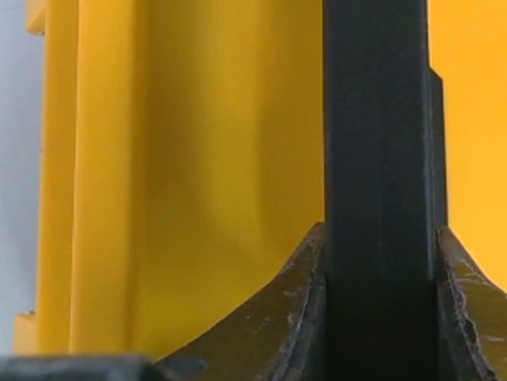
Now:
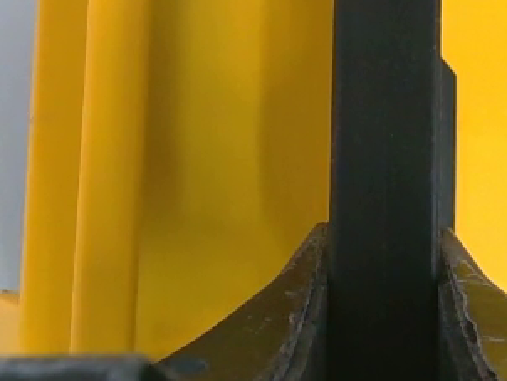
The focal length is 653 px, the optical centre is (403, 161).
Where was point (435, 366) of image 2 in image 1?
on the gripper
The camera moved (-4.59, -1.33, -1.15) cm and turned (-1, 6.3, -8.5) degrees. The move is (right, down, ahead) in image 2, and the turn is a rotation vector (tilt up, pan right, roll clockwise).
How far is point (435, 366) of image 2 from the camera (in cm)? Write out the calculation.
Match in image 1: it moves with the camera, so can't triangulate
Depth ≈ 11.1 cm
